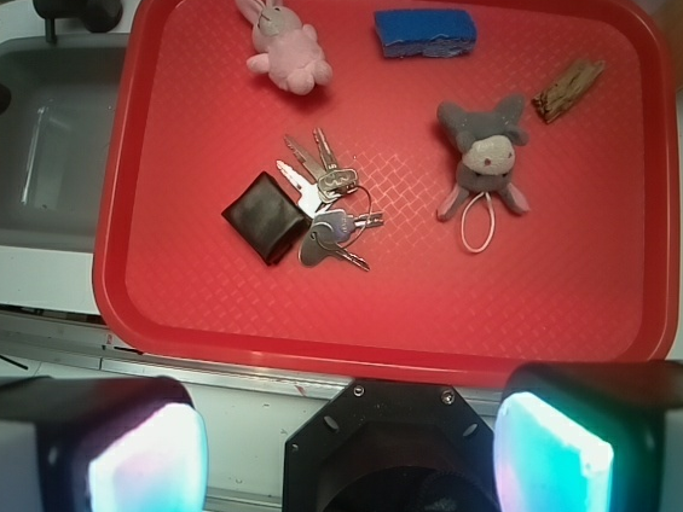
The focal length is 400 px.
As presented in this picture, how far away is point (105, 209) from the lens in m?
0.28

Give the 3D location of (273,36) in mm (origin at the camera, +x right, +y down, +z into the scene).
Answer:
(-48, -156, 278)

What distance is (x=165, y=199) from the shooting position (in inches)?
11.73

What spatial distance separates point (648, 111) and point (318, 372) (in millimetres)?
318

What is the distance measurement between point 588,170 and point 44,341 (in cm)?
43.7

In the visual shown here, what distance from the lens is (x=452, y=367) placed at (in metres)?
0.27

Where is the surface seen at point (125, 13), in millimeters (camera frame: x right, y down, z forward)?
(-186, -208, 323)

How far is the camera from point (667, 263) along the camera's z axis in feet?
0.89

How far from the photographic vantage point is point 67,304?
297 millimetres

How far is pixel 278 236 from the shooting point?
0.886 feet

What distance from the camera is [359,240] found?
0.952ft

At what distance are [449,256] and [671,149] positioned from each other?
18.5 centimetres

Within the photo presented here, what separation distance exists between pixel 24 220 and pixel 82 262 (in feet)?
0.23

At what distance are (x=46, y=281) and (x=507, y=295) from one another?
1.154ft

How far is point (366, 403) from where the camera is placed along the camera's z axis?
268 mm

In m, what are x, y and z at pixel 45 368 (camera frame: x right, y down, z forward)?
(-0.231, 0.088, 0.294)

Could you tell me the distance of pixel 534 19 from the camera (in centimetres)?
30.4

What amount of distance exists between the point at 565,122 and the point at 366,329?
21.6 centimetres
